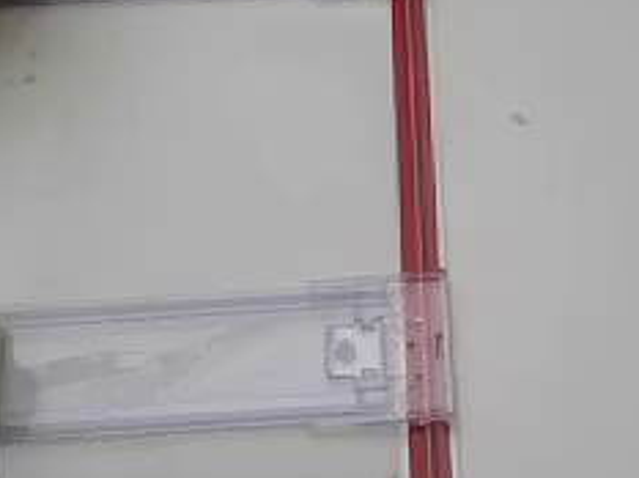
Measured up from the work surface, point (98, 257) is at 0.0 inches.
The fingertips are 8.4 inches off the work surface.
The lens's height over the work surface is 13.1 inches.
